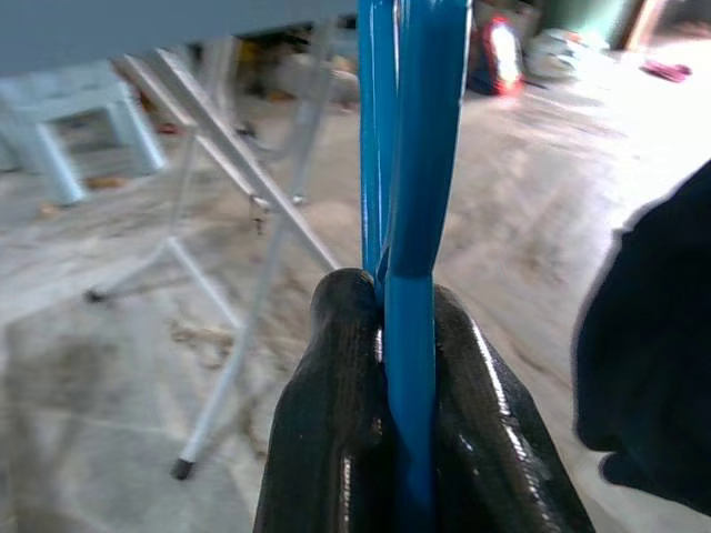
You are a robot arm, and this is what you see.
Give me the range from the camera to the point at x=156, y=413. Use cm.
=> 84.0
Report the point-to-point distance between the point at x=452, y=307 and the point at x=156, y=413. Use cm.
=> 90.4
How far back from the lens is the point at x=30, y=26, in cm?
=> 20.1
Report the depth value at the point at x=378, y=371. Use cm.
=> 6.4
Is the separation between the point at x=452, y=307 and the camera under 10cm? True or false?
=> true
